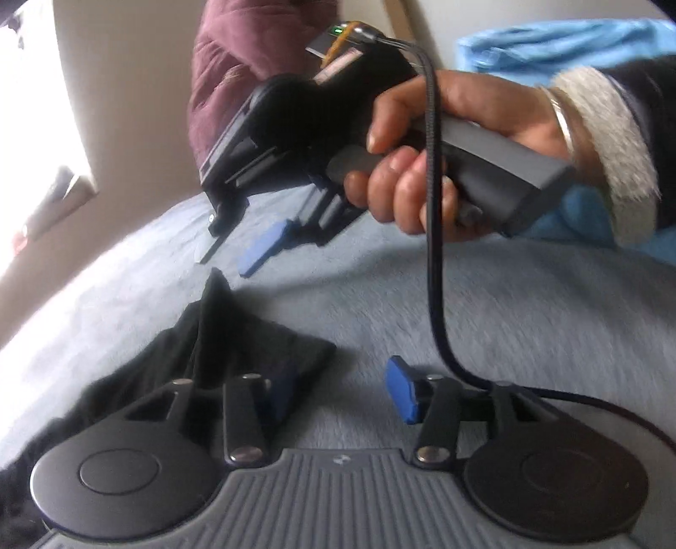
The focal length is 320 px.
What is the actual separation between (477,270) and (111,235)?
1.390m

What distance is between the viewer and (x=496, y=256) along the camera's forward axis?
0.184 metres

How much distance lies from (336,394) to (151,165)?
4.782ft

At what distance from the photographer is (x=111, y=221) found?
1.055 metres

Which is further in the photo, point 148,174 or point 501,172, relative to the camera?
point 148,174

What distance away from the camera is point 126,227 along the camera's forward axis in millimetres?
1110

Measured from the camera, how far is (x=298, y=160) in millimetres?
177

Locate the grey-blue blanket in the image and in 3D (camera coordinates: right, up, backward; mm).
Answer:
(464,304), at (65, -8, -158)

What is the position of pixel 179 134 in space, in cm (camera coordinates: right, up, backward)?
(-76.7, 73.4, -122.1)

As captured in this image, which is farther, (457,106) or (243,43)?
(243,43)

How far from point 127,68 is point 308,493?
5.493ft

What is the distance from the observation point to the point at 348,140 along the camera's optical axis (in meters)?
0.170

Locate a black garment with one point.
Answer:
[237, 346]

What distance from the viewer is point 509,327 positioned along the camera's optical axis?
0.452 feet

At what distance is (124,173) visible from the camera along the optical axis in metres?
1.067

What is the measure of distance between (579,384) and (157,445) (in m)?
0.149

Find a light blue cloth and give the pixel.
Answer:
(570, 42)

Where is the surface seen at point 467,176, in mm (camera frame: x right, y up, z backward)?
(54, 48, -122)

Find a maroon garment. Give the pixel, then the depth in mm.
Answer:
[228, 85], 499 mm

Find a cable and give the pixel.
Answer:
(430, 210)

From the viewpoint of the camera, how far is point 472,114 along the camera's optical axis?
12.6cm

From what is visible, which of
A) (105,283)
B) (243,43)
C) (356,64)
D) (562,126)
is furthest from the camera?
(243,43)
